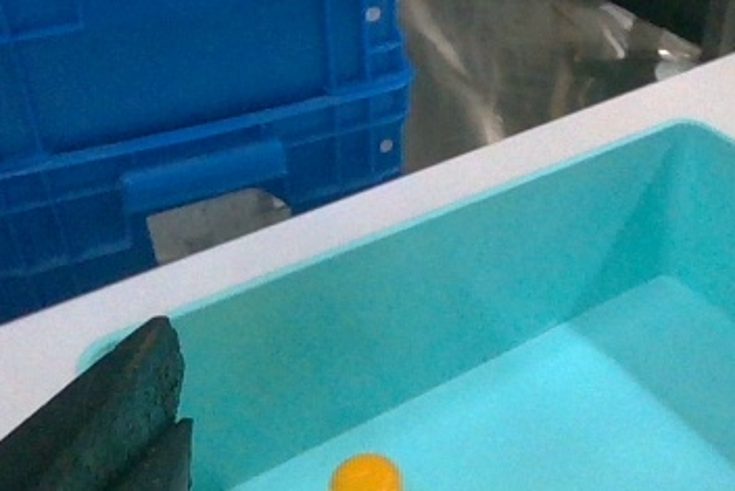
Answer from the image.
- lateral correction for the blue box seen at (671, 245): right
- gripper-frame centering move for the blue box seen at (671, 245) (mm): 111 to the right, 222 down
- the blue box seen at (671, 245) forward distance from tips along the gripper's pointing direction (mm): 300
